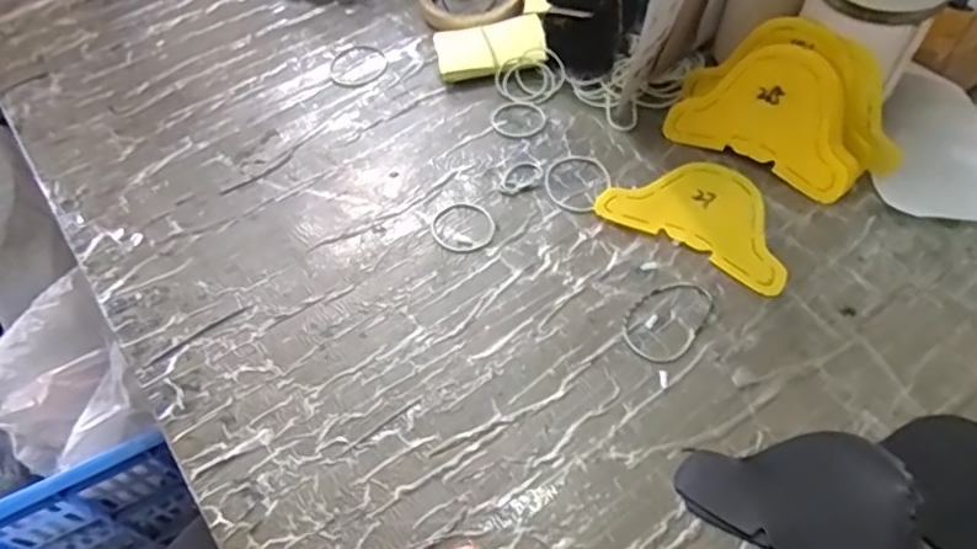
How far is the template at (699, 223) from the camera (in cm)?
50.8
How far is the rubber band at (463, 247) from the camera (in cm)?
51.2
